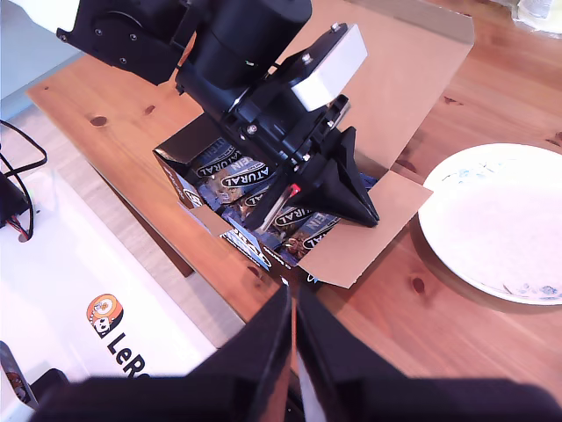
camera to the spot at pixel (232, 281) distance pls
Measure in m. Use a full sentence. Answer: The spot at pixel (232, 281) sits 0.443 m from the camera.
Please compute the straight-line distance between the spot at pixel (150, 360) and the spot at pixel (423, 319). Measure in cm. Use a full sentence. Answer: The 3D distance between the spot at pixel (150, 360) and the spot at pixel (423, 319) comes to 27.0 cm.
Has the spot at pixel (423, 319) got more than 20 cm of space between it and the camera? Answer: Yes
